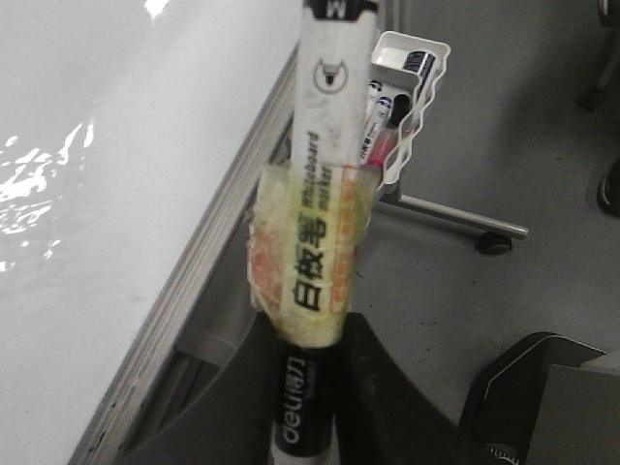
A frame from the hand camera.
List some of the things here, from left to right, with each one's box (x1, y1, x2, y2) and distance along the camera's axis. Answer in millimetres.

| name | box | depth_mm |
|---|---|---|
| whiteboard | [0, 0, 301, 465] | 220 |
| white plastic basket | [371, 31, 450, 185] | 569 |
| black caster wheel | [476, 232, 512, 256] | 1094 |
| black caster wheel | [576, 86, 605, 111] | 1259 |

